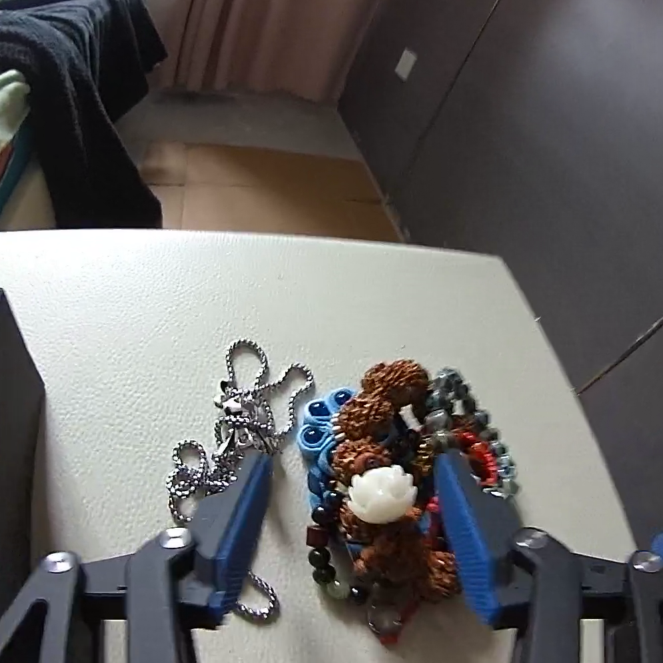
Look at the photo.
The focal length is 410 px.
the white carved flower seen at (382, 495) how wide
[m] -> Somewhere near 0.02 m.
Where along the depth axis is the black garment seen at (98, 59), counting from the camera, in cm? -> Around 53 cm.
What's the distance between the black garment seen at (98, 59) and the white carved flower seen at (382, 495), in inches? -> Close to 35 in.
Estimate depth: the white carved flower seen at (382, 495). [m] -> It's 0.11 m away.
